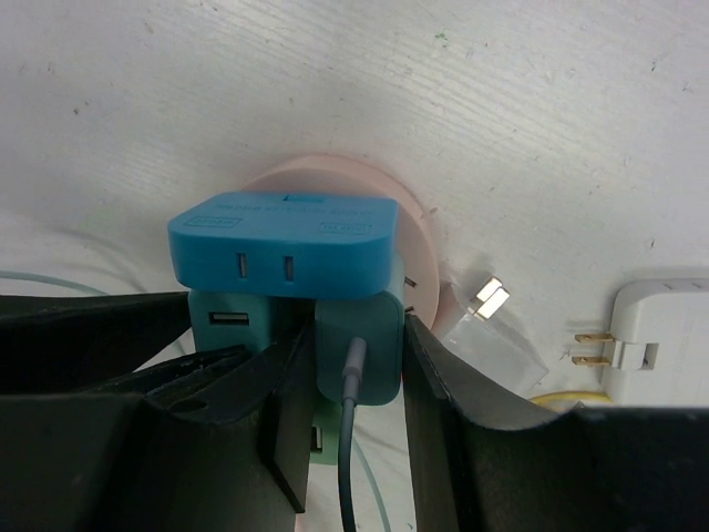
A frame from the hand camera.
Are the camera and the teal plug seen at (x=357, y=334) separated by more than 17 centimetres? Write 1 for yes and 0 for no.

0

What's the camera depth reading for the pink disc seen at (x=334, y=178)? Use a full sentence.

The estimated depth of the pink disc seen at (x=334, y=178) from the camera is 16.8 centimetres.

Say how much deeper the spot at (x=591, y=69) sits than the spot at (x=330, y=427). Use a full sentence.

How much farther the spot at (x=591, y=69) is than the spot at (x=330, y=427) from the camera: 2.3 centimetres.

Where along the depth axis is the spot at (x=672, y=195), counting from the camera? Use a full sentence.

The camera sees the spot at (x=672, y=195) at a depth of 18.8 centimetres.

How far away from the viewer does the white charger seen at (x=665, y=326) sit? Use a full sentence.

The white charger seen at (x=665, y=326) sits 19.4 centimetres from the camera.

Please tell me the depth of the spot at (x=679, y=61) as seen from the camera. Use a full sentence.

The image puts the spot at (x=679, y=61) at a depth of 17.0 centimetres.

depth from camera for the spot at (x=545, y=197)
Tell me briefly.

The depth of the spot at (x=545, y=197) is 19.0 centimetres.

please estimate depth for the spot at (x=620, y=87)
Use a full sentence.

By my estimate, the spot at (x=620, y=87) is 17.4 centimetres from the camera.

